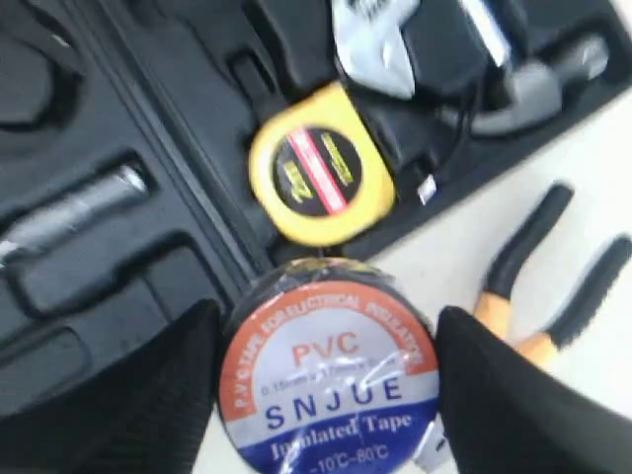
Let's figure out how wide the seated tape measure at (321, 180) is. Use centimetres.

5.6

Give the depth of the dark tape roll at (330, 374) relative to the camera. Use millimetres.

113

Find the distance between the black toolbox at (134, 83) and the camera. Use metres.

0.199

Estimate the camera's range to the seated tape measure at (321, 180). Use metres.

0.209

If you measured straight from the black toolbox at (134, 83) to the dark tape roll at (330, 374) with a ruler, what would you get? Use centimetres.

14.7

